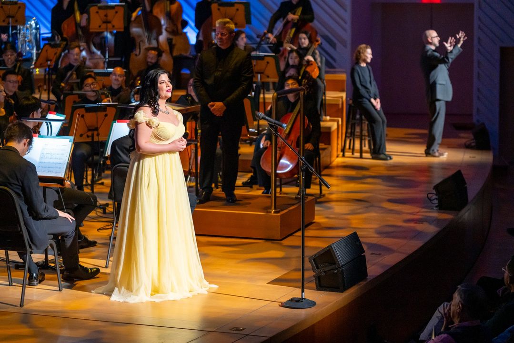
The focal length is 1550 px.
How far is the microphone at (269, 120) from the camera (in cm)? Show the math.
Opposite edges: (256, 114), (286, 126)
Real size across the line of sight ≈ 18.6 cm
Apparent size = √((286 - 256)² + (126 - 114)²) = 32 px
Distance = focal length × real size / apparent size = 1550 × 18.6 / 32 = 900.9 cm
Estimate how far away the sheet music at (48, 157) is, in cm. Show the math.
Opposite edges: (23, 157), (69, 157)
Real size across the line of sight ≈ 28.9 cm
Apparent size = 69 - 23 = 46 px
Distance = focal length × real size / apparent size = 1550 × 28.9 / 46 = 973.8 cm
